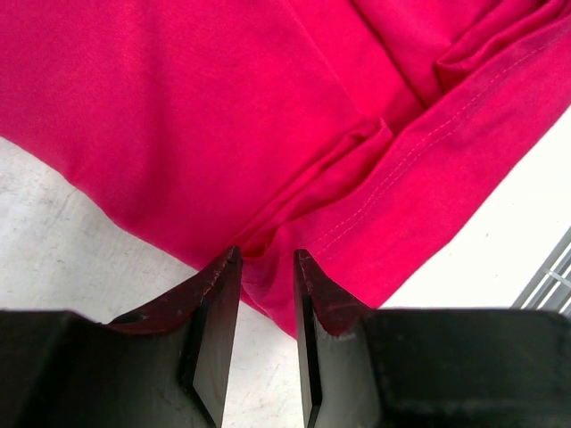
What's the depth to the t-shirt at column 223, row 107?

143 mm

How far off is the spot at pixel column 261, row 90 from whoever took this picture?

145 mm

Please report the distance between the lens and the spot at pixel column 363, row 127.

162 mm

